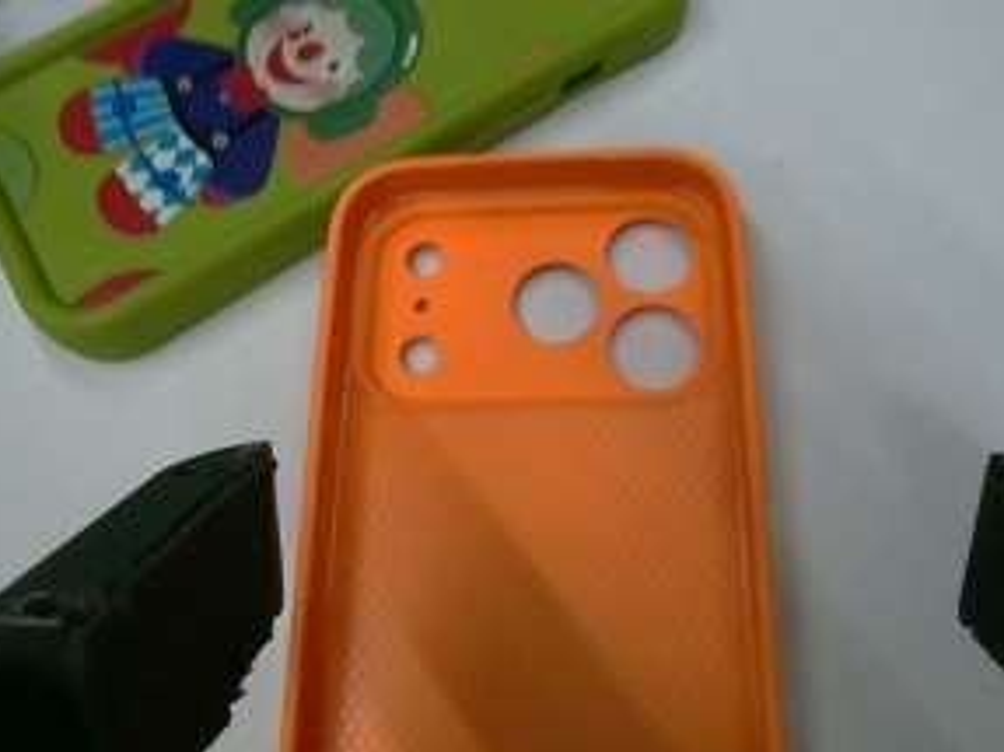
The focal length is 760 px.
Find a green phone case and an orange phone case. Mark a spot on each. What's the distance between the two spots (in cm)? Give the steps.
Green phone case: pixel (278, 120), depth ≈ 15.4 cm
Orange phone case: pixel (540, 561), depth ≈ 13.0 cm
Gap across the image ≈ 10.0 cm
Depth gap = 15.4 - 13.0 = 2.4 cm
Straight-line distance = √(gap across the image² + depth gap²) = √(10.0² + 2.4²) = 10.3 cm
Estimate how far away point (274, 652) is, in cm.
13.1
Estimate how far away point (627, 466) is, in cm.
13.4
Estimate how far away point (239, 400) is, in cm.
14.7
